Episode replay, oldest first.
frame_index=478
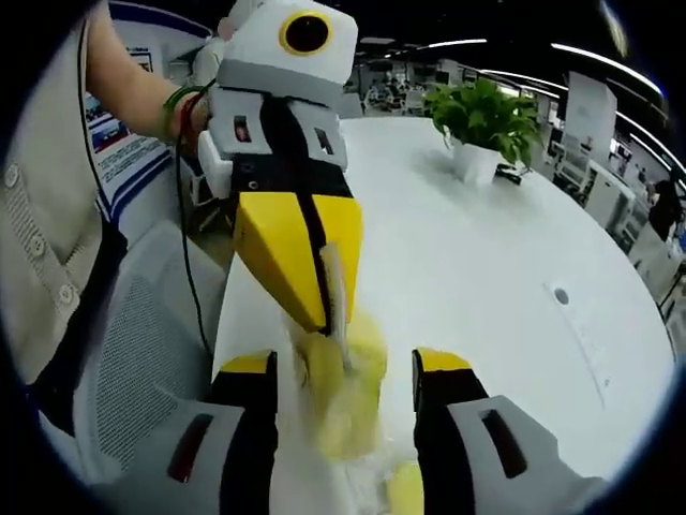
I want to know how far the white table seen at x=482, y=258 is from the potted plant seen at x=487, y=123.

360 mm

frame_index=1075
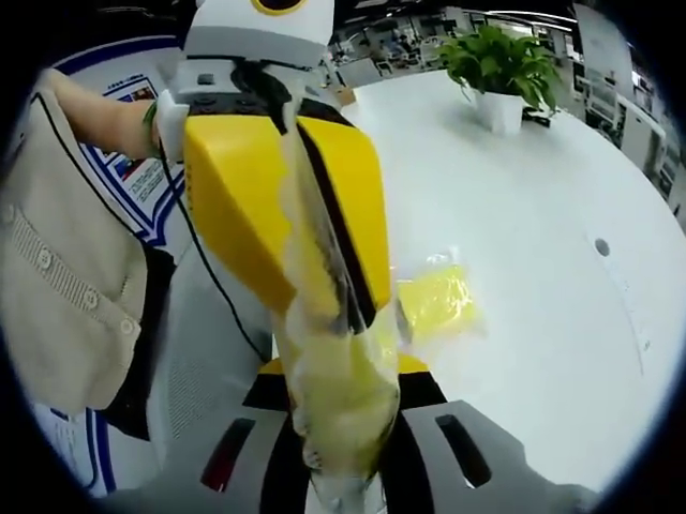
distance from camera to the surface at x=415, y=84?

1032 mm

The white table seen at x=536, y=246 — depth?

263 mm

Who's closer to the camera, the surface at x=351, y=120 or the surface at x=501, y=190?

The surface at x=501, y=190

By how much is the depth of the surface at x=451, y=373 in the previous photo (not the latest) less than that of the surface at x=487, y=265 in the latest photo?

208 mm

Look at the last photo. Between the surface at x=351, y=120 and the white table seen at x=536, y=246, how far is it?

847 mm

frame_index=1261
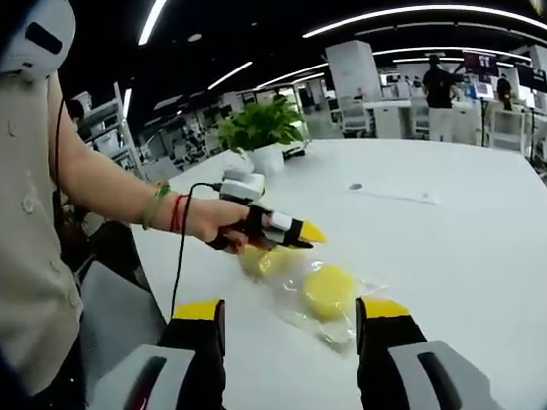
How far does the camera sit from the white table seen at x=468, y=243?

262 mm

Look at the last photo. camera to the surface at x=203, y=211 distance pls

292 mm

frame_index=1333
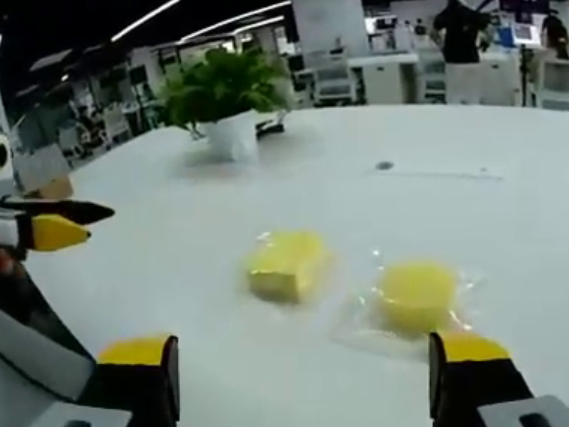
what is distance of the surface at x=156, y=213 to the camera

705 mm

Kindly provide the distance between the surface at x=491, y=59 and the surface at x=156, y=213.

3083 mm

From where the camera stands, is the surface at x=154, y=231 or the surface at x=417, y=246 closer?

The surface at x=417, y=246

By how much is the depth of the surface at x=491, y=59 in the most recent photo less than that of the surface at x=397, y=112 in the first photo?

2460 mm

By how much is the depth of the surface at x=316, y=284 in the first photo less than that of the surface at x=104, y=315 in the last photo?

345 mm

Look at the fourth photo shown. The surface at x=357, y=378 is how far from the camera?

262 mm

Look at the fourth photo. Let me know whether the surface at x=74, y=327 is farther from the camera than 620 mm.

No

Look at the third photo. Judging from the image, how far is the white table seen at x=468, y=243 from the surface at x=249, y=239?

412 mm

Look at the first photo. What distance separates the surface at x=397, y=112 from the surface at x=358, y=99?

3154 mm

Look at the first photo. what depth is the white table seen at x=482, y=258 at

372 mm

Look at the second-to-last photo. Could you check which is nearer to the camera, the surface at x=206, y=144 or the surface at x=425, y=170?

The surface at x=425, y=170

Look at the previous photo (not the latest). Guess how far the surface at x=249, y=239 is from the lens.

345 mm

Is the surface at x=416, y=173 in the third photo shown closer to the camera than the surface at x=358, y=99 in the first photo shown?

Yes

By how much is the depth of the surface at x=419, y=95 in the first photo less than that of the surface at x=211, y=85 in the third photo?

987 mm

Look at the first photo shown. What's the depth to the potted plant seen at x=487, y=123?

424 mm

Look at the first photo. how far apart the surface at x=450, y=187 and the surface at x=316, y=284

636 mm

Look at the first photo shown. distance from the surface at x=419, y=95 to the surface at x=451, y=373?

5978 mm

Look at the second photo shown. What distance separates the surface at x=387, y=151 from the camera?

570 mm

